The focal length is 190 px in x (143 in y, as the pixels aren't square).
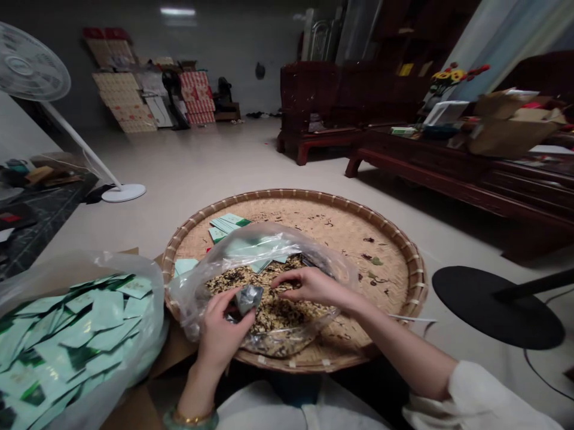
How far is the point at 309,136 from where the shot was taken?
74.58 inches

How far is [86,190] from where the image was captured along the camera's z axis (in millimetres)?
1544

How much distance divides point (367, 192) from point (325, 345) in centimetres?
164.9

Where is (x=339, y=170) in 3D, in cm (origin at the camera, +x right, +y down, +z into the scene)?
(54.0, -61.7, 206.6)

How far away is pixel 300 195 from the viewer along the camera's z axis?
2.562ft

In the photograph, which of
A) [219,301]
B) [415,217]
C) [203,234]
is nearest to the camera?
[219,301]

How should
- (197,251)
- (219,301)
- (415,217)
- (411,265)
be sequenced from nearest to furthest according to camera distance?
(219,301), (411,265), (197,251), (415,217)

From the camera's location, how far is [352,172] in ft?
6.36

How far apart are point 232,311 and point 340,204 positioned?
22.80 inches

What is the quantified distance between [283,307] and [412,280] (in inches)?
12.47

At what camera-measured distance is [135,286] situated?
0.44 meters

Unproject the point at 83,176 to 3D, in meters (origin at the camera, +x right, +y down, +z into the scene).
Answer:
(-2.050, -0.513, 1.600)

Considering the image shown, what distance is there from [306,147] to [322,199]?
143.1cm

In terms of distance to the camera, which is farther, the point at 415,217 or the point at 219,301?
the point at 415,217

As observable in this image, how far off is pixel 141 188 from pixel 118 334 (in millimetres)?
1696

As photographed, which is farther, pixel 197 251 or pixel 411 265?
pixel 197 251

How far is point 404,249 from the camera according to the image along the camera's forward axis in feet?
1.83

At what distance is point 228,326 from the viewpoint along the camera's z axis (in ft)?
0.90

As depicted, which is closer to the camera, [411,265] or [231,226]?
[411,265]

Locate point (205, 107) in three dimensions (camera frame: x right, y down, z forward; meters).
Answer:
(-1.878, -3.291, 4.044)

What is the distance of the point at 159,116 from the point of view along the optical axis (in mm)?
3588

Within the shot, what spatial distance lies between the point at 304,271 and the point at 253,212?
1.525 feet

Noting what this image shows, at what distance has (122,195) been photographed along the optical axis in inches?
59.60
